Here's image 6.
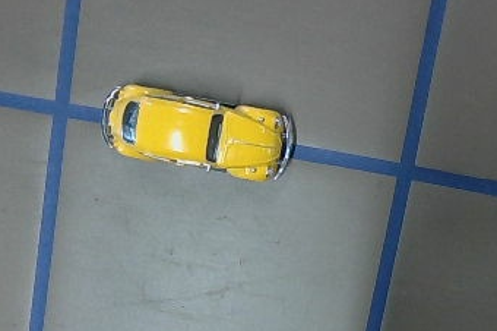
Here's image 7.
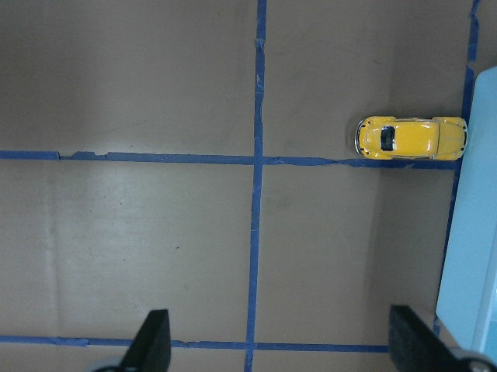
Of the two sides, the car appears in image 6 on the left.
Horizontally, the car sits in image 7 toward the right.
